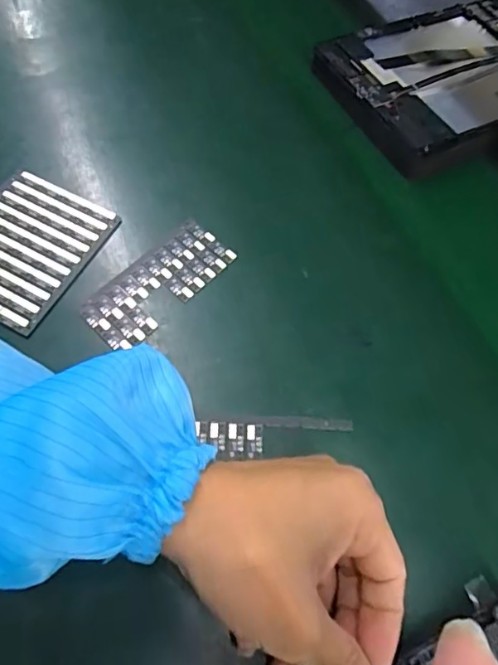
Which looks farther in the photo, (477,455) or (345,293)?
(345,293)

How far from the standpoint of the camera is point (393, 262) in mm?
359

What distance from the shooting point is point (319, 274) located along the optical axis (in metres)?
0.34

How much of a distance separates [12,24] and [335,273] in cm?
37.8

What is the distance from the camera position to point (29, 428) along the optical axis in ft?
0.65

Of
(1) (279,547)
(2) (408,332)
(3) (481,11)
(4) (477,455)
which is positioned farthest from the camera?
(3) (481,11)

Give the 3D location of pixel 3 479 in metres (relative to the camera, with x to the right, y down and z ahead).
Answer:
(-0.090, 0.051, 0.197)

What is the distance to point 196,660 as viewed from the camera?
26.7 centimetres

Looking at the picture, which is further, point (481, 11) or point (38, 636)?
point (481, 11)

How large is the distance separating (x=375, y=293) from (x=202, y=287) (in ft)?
0.38

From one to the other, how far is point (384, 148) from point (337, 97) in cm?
6.0

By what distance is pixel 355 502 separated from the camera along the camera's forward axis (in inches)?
8.94

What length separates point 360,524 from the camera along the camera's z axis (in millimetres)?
227

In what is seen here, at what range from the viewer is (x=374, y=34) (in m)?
0.43

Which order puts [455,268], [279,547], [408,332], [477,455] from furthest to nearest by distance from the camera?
[455,268] > [408,332] > [477,455] > [279,547]

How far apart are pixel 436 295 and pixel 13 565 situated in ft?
0.94

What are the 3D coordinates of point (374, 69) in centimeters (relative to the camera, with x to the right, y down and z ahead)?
(11.1, -23.0, 41.0)

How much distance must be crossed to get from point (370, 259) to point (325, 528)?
192 mm

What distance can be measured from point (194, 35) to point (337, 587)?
1.432 feet

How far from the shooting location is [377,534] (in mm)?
231

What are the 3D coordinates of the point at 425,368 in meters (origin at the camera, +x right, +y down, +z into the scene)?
(0.107, 0.018, 0.323)

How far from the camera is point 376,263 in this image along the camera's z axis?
0.35 m

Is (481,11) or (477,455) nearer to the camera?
(477,455)
